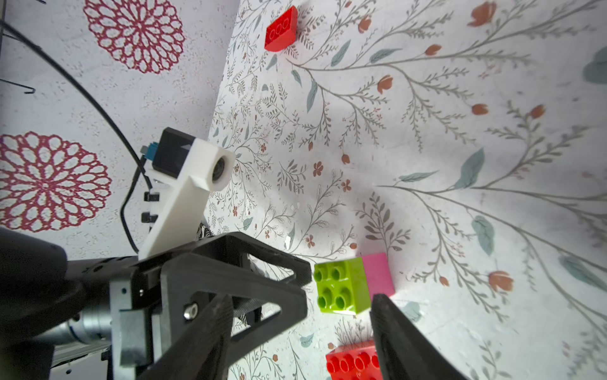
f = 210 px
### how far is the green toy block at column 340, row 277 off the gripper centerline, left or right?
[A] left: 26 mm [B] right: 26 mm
[B]

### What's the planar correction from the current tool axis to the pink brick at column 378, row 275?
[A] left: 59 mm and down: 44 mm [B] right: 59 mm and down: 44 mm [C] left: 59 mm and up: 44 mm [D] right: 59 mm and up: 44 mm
[B]

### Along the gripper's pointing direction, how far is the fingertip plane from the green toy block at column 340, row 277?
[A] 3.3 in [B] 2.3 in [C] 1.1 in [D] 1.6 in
[D]

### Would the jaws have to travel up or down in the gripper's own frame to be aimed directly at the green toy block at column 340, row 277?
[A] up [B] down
[B]

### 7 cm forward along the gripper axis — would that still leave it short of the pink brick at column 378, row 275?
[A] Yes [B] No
[B]

